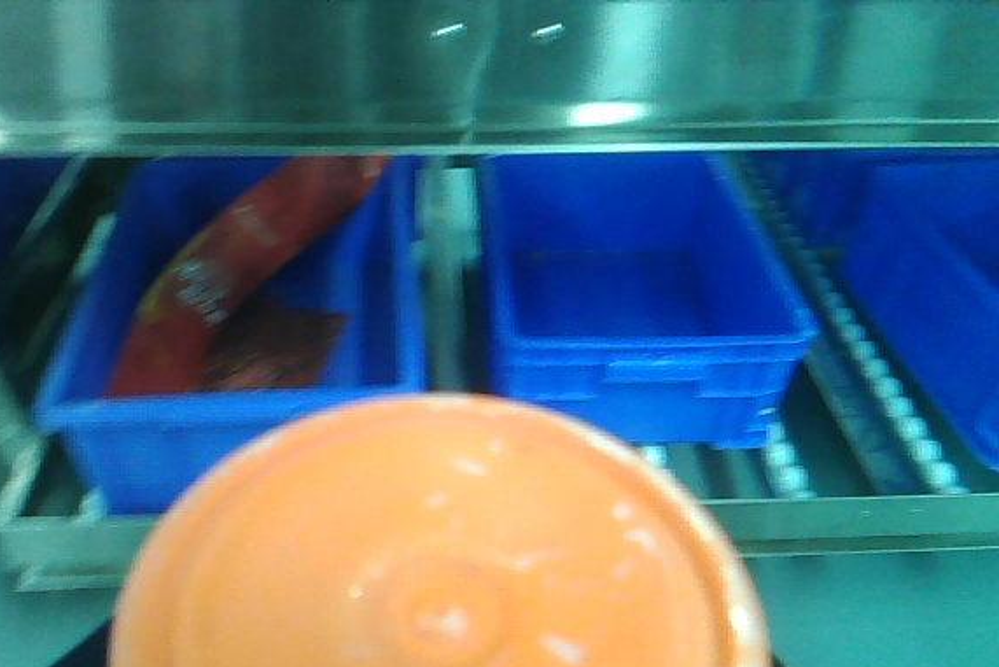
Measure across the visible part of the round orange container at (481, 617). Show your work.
Real size ≈ 6.8 cm
Edge pixels: (114, 617), (763, 617)
Size in pixels = 763 - 114 = 649 px
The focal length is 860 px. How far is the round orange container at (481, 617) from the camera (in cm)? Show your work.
Distance from the camera = focal length × real size / size in pixels = 860 × 6.8 / 649 = 9.0 cm
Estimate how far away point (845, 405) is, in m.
1.107
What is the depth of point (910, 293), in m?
1.164
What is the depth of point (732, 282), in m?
1.125
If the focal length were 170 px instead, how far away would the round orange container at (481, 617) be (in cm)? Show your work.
Distance from the camera = focal length × real size / size in pixels = 170 × 6.8 / 649 = 1.8 cm
